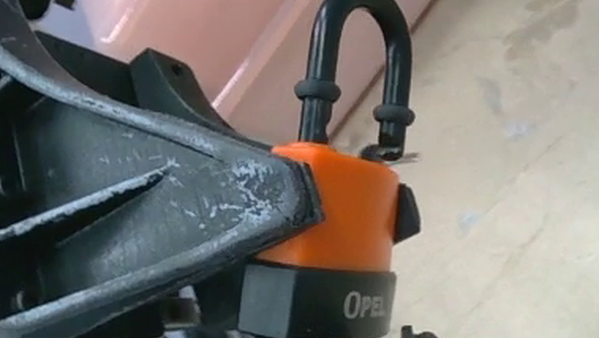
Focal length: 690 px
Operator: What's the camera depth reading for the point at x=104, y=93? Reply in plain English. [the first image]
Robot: In camera coordinates, the point at x=104, y=93 has a depth of 23.1cm.
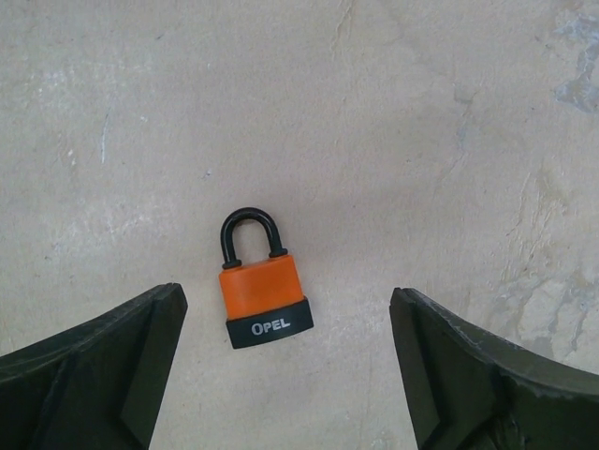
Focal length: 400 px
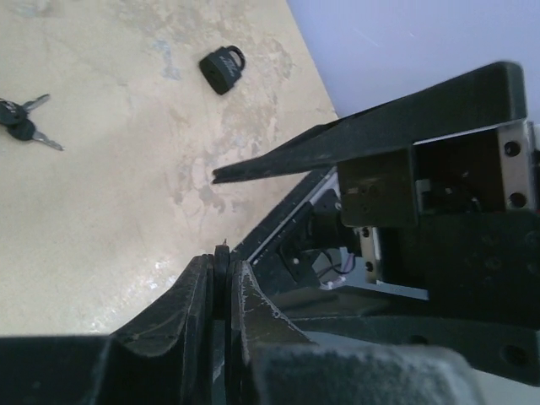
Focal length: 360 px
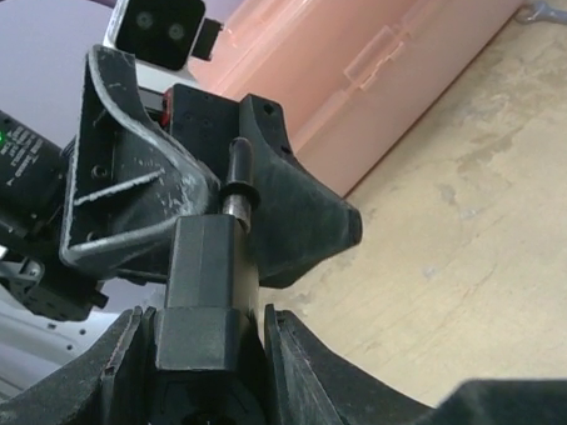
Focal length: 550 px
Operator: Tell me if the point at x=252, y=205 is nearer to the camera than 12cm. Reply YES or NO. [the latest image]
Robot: NO.
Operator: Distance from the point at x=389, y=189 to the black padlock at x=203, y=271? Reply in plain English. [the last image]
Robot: The real-world distance between the black padlock at x=203, y=271 and the point at x=389, y=189 is approximately 53.0cm.
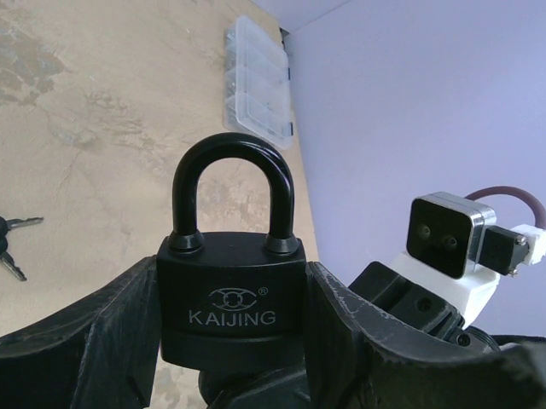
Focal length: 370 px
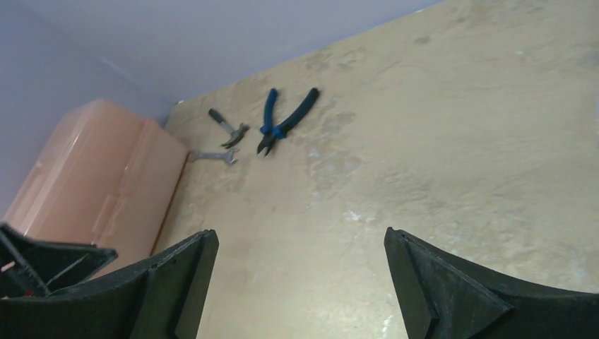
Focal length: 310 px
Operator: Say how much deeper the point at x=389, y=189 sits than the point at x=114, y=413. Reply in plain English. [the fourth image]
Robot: With the point at x=114, y=413 set to zero depth, the point at x=389, y=189 sits at 57.3cm.
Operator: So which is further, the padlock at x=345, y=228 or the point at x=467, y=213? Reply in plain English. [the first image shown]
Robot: Between the padlock at x=345, y=228 and the point at x=467, y=213, the more distant from the lens is the point at x=467, y=213.
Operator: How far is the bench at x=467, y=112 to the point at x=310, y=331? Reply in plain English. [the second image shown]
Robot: The Euclidean distance from the bench at x=467, y=112 to the point at x=310, y=331 measures 16.1cm.
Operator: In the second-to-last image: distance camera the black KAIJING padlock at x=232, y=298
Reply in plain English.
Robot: The black KAIJING padlock at x=232, y=298 sits 12.4cm from the camera.
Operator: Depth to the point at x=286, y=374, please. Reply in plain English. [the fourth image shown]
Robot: Looking through the camera, the point at x=286, y=374 is about 9.0cm away.
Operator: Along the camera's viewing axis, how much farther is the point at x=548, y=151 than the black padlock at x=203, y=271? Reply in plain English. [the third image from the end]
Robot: The depth of the point at x=548, y=151 exceeds that of the black padlock at x=203, y=271 by 40.0cm.
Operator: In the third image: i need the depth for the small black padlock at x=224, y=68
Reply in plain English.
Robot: The small black padlock at x=224, y=68 appears at a camera distance of 50.8cm.
